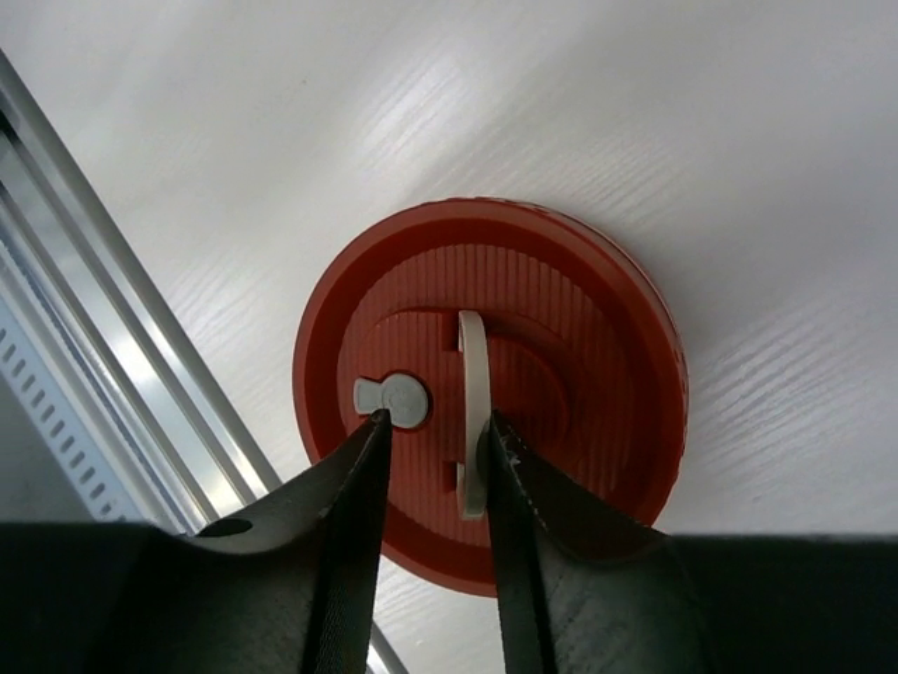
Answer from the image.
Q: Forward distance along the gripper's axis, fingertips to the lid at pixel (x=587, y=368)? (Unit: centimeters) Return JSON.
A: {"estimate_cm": 0.6}
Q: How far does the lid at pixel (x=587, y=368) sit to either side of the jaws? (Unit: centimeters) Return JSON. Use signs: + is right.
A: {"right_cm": 4.0}
